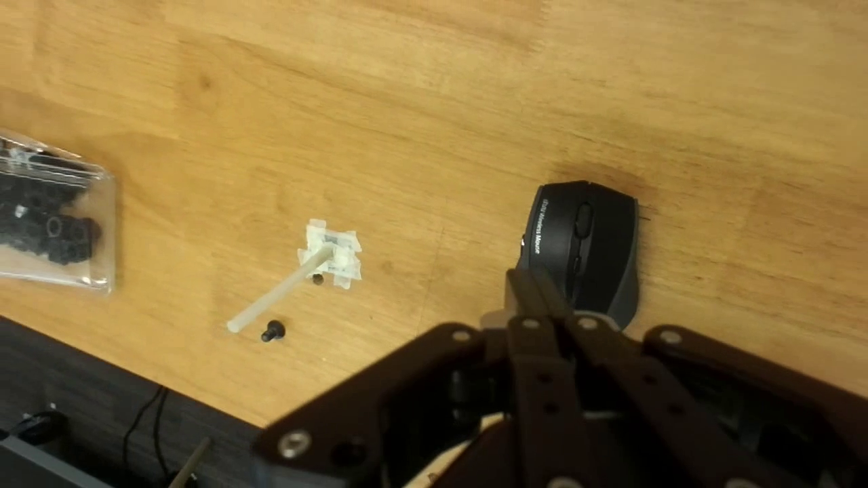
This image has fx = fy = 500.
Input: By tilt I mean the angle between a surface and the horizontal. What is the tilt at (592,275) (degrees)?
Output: 19 deg
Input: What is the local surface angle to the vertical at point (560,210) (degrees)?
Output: 61 deg
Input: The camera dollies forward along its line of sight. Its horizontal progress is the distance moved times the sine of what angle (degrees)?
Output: 25 deg
